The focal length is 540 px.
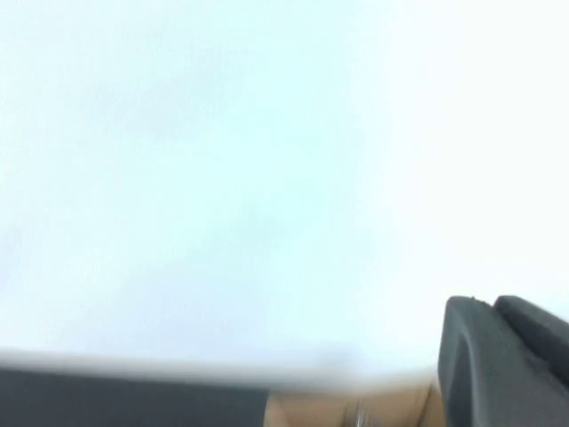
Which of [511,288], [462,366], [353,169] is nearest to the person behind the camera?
[462,366]

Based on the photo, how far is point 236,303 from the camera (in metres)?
0.671

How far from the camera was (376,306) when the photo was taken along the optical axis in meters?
0.688

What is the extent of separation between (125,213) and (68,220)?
6.3 cm

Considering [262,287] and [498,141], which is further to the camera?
[262,287]

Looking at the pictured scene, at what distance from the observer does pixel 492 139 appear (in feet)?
1.880

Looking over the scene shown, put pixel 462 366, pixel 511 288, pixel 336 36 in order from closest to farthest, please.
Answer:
1. pixel 462 366
2. pixel 336 36
3. pixel 511 288

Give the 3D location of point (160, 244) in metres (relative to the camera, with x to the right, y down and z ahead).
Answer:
(-0.139, 0.021, 0.620)

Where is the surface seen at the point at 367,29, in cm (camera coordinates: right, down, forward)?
(8.0, -18.3, 50.7)

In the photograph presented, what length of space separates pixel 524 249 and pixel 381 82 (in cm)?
28.5

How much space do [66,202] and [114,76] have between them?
15.4 cm

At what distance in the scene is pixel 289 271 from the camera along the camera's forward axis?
0.650 metres

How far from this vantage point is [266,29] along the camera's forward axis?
502 millimetres

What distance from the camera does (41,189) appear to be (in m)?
0.574

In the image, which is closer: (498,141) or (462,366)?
(462,366)

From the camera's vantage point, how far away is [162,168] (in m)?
0.569

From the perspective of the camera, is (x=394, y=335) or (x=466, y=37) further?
(x=394, y=335)

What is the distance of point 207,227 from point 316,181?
0.439 feet

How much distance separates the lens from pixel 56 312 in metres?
0.660

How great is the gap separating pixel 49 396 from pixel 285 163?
38.8 centimetres

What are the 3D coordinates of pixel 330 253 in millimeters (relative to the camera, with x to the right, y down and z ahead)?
(58, 34, 640)

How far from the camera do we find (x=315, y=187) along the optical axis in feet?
1.939

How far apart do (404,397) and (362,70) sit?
34.4cm
